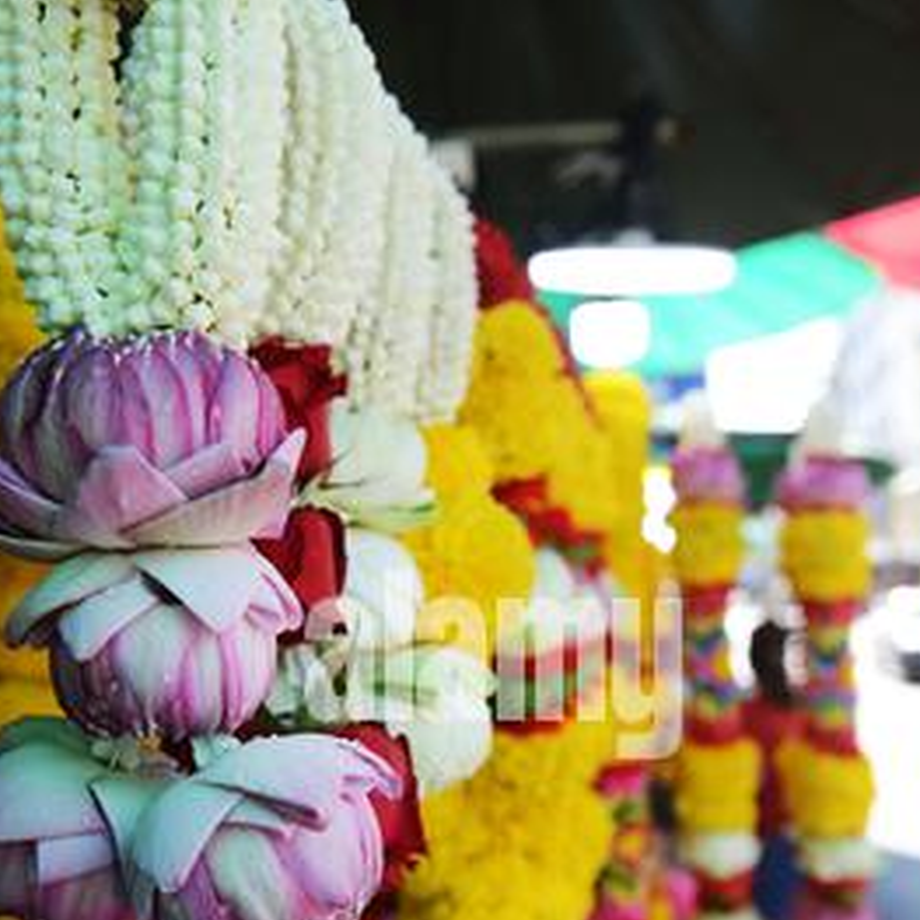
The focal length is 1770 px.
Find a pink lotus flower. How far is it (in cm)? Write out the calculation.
Pixel: (159, 638)
Edge pixels: (12, 641), (299, 624)
Size in pixels = sqrt((299 - 12)^2 + (641 - 624)^2) = 288 px
Actual size: about 6.9 cm
Distance from the camera = focal length * actual size / size in pixels = 1770 * 6.9 / 288 = 42.4 cm
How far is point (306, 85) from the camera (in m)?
0.489
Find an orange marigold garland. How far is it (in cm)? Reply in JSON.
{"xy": [715, 767], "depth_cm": 121.0}
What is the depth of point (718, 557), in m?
1.148
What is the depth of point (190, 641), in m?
0.423
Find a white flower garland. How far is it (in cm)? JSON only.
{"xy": [313, 166], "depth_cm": 49.5}
